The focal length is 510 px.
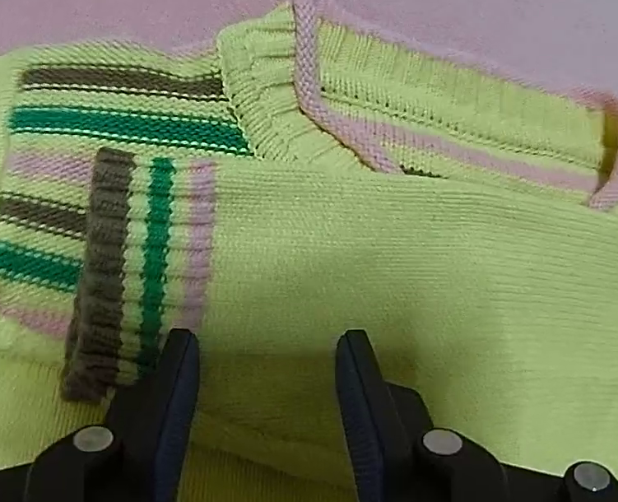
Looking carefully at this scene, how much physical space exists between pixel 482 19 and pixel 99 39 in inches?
5.33

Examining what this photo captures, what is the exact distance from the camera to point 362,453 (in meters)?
0.088

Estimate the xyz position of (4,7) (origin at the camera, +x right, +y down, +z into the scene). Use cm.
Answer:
(-10.3, -8.3, 13.7)

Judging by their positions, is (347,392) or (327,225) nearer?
(347,392)

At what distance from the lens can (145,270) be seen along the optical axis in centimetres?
11.4

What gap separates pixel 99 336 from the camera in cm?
11.3

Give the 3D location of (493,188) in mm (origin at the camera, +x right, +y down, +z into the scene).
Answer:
(51, -17, 135)

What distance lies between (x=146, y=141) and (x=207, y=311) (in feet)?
0.153

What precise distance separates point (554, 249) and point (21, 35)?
17.7cm

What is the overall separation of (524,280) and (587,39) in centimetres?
12.2

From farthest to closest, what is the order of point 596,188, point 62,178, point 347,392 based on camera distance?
point 596,188 > point 62,178 > point 347,392

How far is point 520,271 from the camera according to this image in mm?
134

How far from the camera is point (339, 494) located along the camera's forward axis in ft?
0.400

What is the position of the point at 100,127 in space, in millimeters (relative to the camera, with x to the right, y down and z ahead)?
(-55, -33, 125)

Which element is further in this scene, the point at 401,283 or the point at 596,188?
the point at 596,188

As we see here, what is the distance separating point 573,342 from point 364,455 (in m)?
0.086

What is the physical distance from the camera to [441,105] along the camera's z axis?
148 mm

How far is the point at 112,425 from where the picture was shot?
0.272ft

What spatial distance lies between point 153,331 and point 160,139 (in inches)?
1.92

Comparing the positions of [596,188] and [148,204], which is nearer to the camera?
[148,204]

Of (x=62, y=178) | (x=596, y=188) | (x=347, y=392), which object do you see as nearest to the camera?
(x=347, y=392)

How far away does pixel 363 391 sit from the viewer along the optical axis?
3.75 inches

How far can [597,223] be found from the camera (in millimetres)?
139
